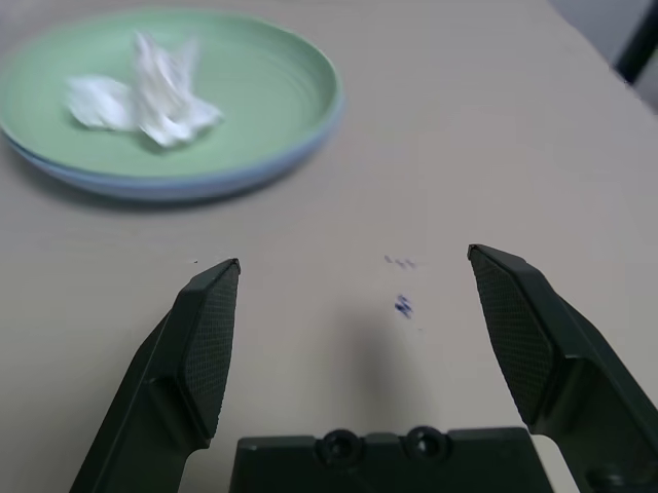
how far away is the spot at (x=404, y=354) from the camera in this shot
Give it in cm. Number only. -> 17.4
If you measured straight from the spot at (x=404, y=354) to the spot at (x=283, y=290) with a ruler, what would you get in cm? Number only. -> 6.2
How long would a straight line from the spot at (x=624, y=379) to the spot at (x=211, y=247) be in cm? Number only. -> 17.5
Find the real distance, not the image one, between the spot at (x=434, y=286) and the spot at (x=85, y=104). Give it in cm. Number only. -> 22.5
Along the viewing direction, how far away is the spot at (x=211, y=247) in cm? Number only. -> 20.6
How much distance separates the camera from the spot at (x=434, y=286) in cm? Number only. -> 20.2
